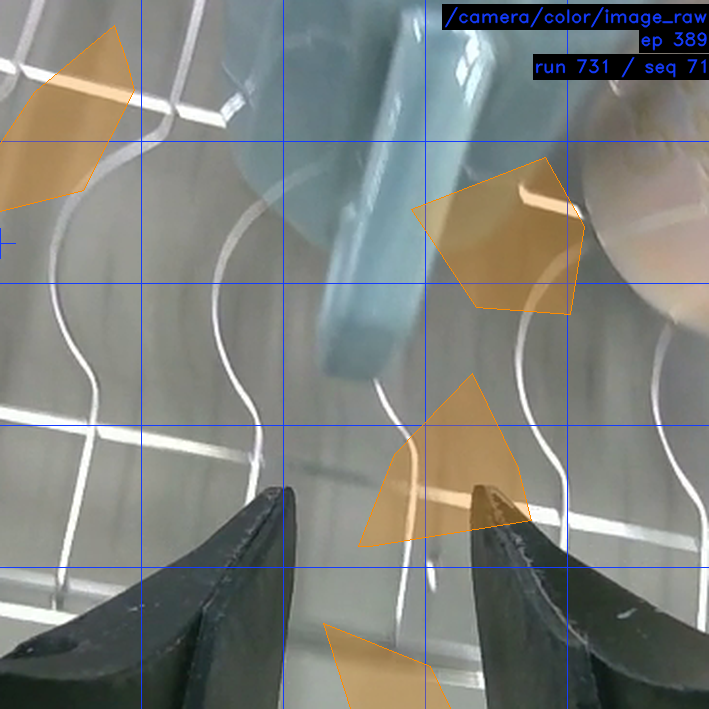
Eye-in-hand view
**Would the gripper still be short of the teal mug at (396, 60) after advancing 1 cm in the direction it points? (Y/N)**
Y

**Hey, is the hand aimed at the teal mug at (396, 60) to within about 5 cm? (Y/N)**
N

